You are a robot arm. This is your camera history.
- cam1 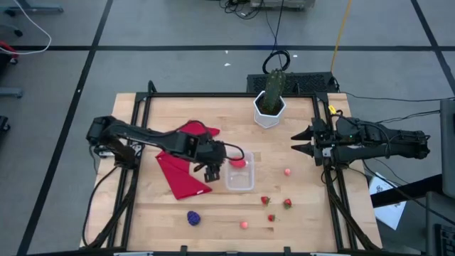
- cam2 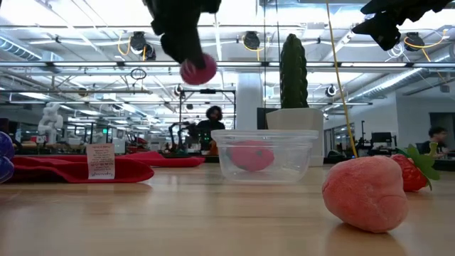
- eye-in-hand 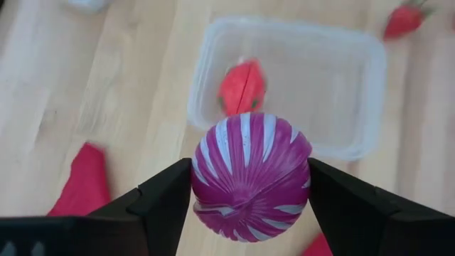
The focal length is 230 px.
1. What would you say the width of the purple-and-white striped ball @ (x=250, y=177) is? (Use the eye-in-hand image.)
4.8 centimetres
